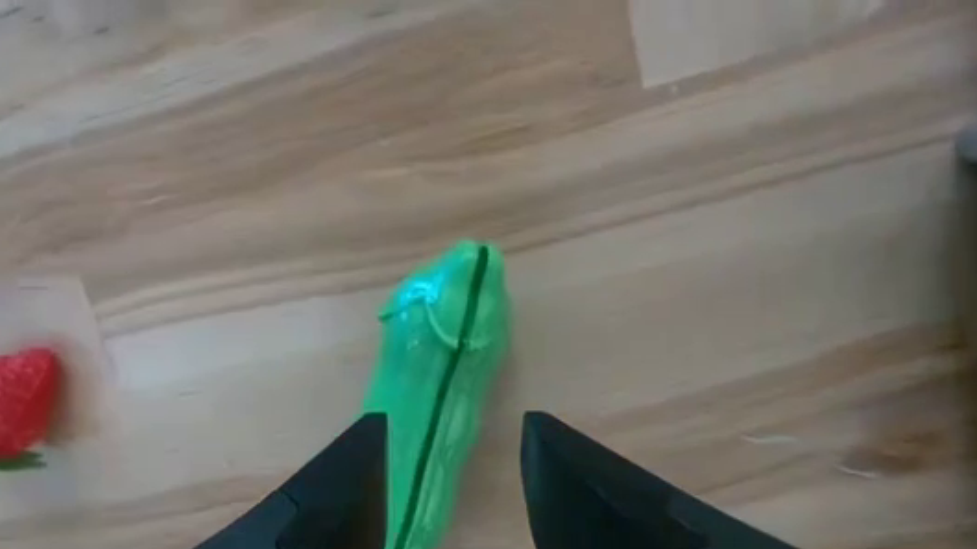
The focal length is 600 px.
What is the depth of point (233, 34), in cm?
16.0
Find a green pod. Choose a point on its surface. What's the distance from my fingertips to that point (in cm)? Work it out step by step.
Where the fingertips would meet: pixel (463, 437), depth ~ 10.9 cm
Green pod: pixel (440, 407), depth ~ 15.1 cm
Forward = object depth - fingertip depth = 15.1 - 10.9 = 4.2 cm
Right of the fingertips ~ -0.2 cm
Down from the fingertips ~ 0.0 cm
Distance = sqrt(forward**2 + right**2 + down**2) = sqrt(4.2**2 + (-0.2)**2 + 0.0**2) = 4.2 cm
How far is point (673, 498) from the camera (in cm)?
7.2
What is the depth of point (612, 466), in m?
0.081
